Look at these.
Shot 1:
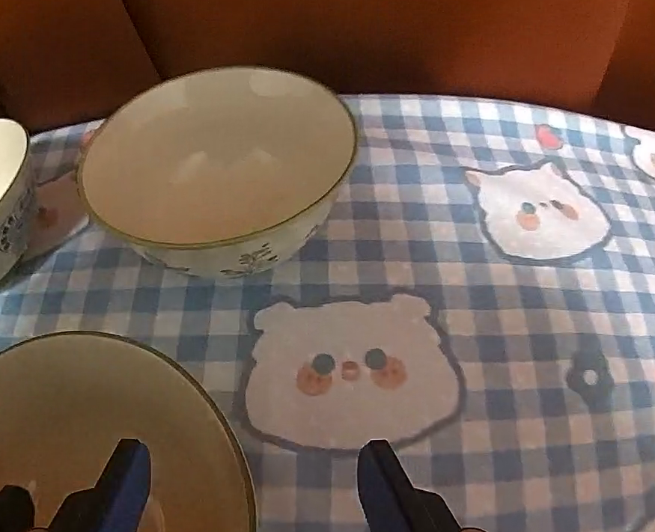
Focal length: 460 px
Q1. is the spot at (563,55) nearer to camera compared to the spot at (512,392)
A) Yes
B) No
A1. B

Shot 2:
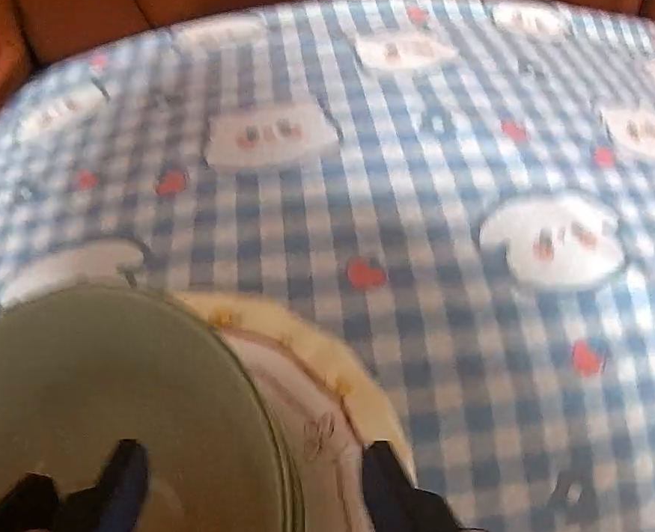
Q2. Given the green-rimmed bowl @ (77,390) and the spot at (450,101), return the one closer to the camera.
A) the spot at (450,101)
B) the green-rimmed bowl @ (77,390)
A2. B

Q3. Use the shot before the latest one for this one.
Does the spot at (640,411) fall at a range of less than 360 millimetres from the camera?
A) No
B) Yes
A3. B

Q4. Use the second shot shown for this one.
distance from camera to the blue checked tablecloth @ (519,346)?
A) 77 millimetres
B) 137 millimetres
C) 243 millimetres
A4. C

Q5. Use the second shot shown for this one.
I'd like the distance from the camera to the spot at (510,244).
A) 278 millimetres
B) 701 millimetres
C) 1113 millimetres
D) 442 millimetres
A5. A

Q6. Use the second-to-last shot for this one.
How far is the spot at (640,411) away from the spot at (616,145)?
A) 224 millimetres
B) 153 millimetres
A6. A

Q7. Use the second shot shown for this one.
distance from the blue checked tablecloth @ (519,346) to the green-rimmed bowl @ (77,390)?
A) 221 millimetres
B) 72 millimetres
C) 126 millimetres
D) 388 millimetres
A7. A

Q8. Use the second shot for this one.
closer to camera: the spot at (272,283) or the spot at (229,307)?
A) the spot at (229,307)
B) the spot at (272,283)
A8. A

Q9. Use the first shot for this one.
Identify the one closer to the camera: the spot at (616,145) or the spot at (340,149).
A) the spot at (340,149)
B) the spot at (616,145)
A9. A

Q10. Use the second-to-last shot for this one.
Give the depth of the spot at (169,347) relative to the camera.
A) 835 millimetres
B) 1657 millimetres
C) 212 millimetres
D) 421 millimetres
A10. C

